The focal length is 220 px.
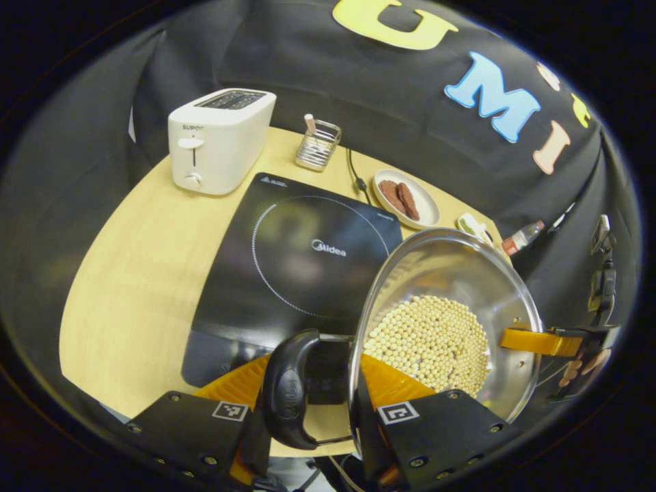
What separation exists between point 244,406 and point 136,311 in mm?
179

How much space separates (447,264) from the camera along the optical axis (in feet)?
0.715

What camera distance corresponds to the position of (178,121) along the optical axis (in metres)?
0.158

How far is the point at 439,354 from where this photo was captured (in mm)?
185

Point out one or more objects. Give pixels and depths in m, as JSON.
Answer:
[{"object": "bench", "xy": [146, 273], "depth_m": 0.169}]

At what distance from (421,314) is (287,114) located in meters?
0.497

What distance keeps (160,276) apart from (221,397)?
6.91 inches

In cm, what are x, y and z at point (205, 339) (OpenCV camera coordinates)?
(-10.0, 8.7, 14.3)

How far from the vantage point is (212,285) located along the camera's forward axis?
17.1 centimetres

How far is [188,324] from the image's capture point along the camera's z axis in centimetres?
16.4

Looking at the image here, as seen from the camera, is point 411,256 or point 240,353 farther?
point 411,256

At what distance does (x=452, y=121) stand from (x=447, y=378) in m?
0.547

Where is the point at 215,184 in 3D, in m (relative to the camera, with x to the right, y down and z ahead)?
(-0.143, -0.090, 0.243)

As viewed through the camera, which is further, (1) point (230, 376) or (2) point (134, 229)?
(2) point (134, 229)

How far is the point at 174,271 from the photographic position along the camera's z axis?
0.611 ft

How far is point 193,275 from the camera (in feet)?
0.637

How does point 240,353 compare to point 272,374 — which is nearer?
point 272,374

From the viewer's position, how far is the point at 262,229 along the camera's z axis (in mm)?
229
